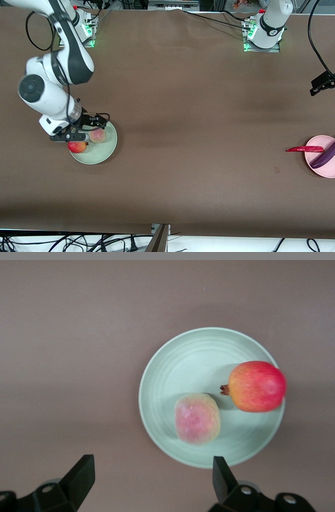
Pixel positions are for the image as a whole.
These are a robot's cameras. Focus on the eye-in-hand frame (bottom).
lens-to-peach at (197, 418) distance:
28.8 centimetres
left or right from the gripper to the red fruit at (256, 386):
right
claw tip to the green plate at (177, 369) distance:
19.9 centimetres
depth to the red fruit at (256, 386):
27.0 centimetres
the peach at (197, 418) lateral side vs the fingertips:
right
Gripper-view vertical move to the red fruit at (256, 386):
up
